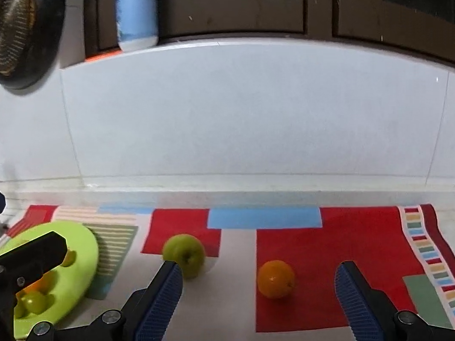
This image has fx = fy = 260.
**If you removed whichever of the green apple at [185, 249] or the orange at [275, 275] is further left in the image, which would remain?**
the orange

**If the orange at [275, 275]'s image x-coordinate (increasing rightward) were mistakenly reported using the green apple's, would the value be too small or too large?**
too small

